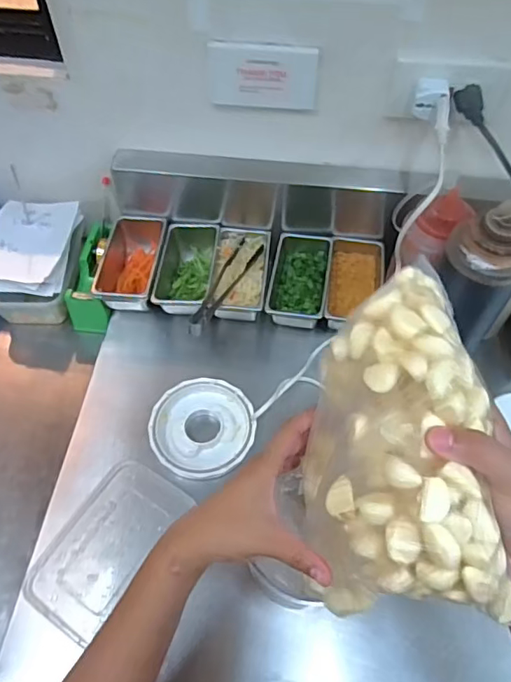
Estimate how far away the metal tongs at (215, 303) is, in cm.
68.0
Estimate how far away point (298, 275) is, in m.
0.703
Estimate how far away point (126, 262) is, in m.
0.712
